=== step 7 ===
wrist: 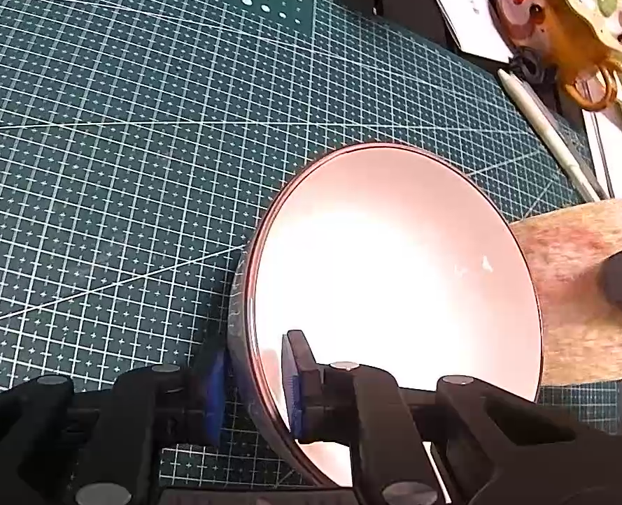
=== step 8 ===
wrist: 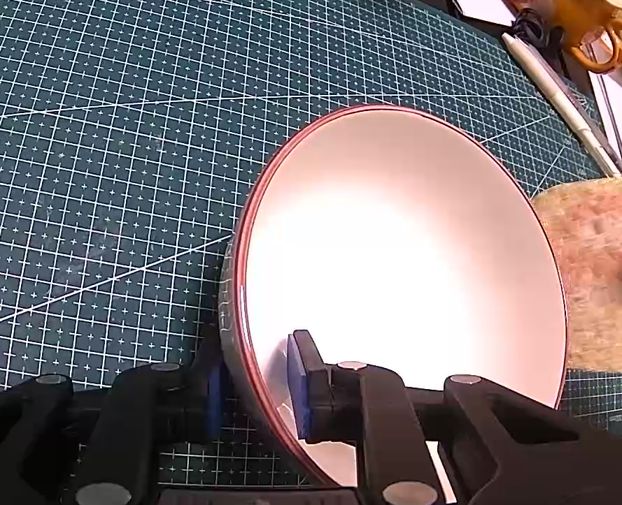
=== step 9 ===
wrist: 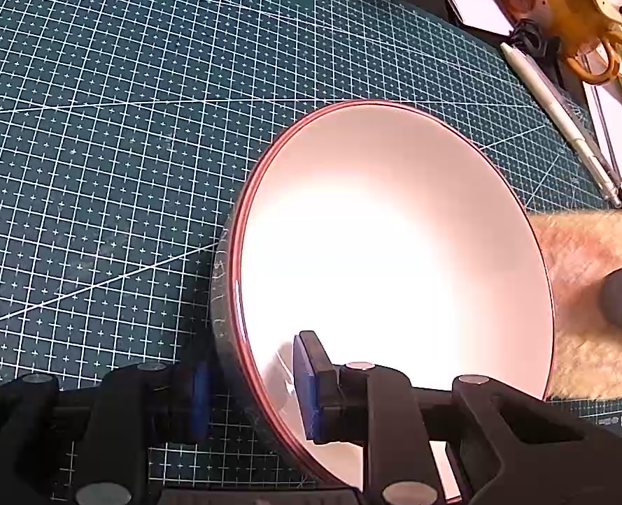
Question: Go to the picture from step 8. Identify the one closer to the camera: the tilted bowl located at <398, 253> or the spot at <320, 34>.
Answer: tilted bowl located at <398, 253>

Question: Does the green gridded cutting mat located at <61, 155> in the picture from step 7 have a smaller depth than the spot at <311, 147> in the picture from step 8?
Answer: no

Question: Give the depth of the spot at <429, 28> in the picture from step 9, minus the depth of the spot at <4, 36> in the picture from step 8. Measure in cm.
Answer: 13.1

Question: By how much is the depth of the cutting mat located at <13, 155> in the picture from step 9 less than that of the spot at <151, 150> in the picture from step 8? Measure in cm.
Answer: 2.7

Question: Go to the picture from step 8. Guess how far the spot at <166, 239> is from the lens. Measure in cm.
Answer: 17.5

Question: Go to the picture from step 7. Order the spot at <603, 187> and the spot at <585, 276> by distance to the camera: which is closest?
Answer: spot at <585, 276>

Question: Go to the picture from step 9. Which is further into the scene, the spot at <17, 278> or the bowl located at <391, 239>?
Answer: bowl located at <391, 239>

